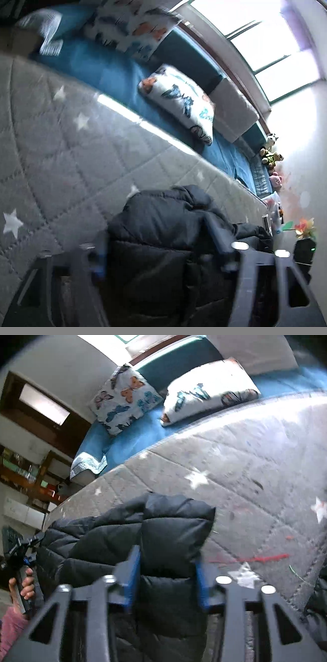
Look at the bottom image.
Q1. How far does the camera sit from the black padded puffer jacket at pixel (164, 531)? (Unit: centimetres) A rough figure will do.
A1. Depth: 11 centimetres.

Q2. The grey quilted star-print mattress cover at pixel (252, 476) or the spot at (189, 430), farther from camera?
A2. That would be the spot at (189, 430).

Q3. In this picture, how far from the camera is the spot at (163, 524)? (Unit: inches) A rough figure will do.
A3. Somewhere near 5 inches.

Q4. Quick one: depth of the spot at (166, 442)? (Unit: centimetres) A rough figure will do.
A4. Roughly 23 centimetres from the viewpoint.

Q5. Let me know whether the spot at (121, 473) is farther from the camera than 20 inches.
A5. No

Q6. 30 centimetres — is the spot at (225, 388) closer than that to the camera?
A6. No

